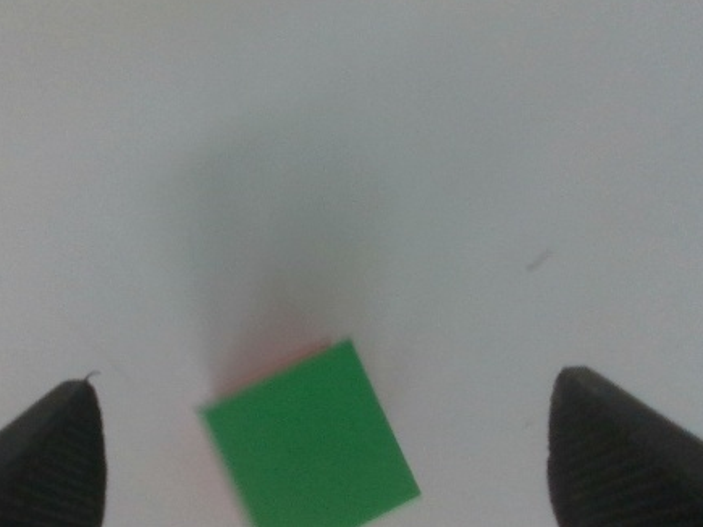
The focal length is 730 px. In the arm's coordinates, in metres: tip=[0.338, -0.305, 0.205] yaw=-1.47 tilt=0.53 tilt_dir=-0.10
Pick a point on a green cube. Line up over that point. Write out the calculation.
Green cube: at (306, 442)
Going straight down, the gripper lands at: (282, 401)
Offset right in the picture ≈ 0.006 m
Offset up in the picture ≈ -0.011 m
Picture right, in the arm's axes = (cos(yaw), sin(yaw)) = (cos(-1.47), sin(-1.47)) = (0.101, -0.995)
Picture up, in the arm's axes = (-sin(yaw), cos(yaw)) = (0.995, 0.101)
Move = offset right · picture right + offset up · picture up = 0.006 · (0.101, -0.995) + (-0.011) · (0.995, 0.101) = (-0.010, -0.007) m
New position = tip + move = (0.338, -0.305) + (-0.010, -0.007) = (0.328, -0.312) m
Distance to move = √((-0.010)² + (-0.007)²) = 0.012 m
Lined up already (within 0.02 m)? 0.012 < 0.02, so yes
